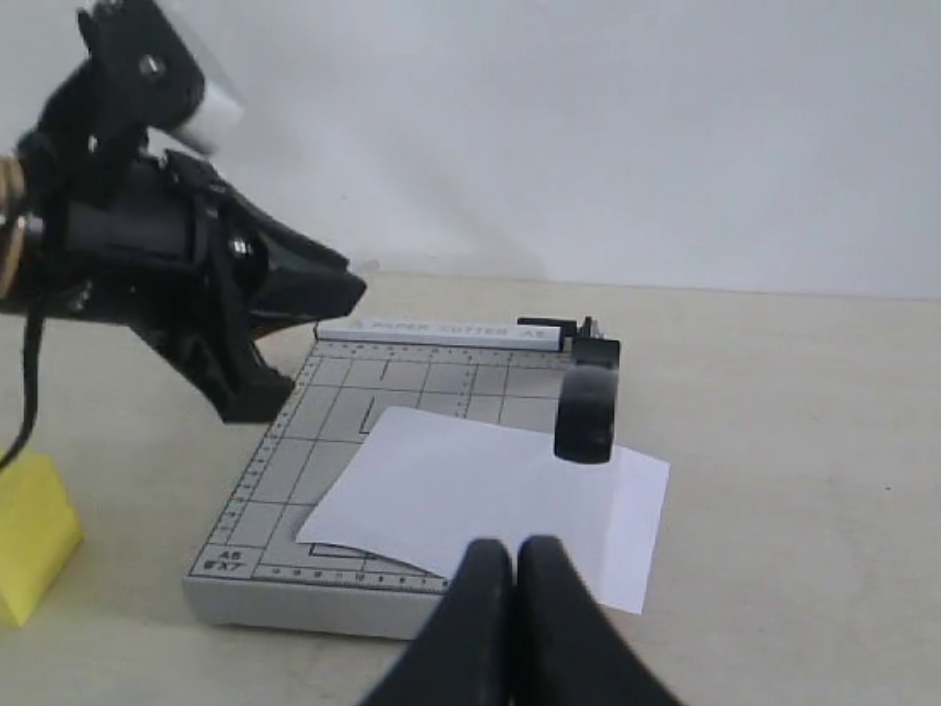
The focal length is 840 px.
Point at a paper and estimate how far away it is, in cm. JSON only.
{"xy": [433, 483], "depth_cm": 45.0}
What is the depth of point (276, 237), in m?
0.351
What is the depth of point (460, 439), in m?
0.479
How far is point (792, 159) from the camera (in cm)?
61.4
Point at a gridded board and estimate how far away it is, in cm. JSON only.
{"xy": [252, 577], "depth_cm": 40.2}
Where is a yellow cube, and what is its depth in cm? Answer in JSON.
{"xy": [29, 526], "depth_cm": 42.4}
